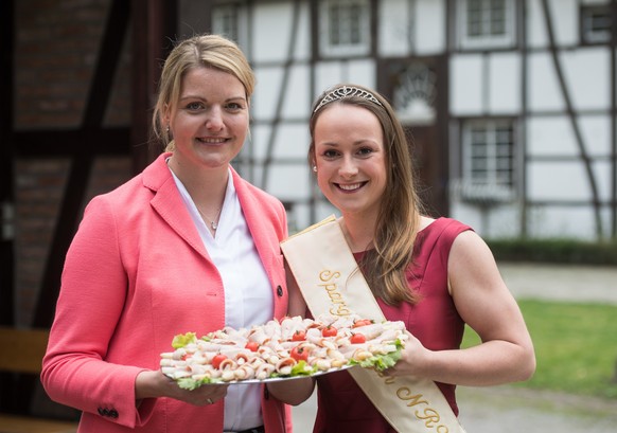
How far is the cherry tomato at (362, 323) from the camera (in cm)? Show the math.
Edges: (352, 326), (374, 321)
Actual span ~ 5.4 cm
Span in pixels = sqrt((374 - 352)**2 + (326 - 321)**2) = 23 px
Focal length ~ 900 px
Distance from the camera = focal length * actual span / span in pixels = 900 * 5.4 / 23 = 211.3 cm
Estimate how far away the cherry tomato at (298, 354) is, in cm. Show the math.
Edges: (289, 354), (309, 354)
Actual span ~ 4.5 cm
Span in pixels = 309 - 289 = 20 px
Distance from the camera = focal length * actual span / span in pixels = 900 * 4.5 / 20 = 202.5 cm
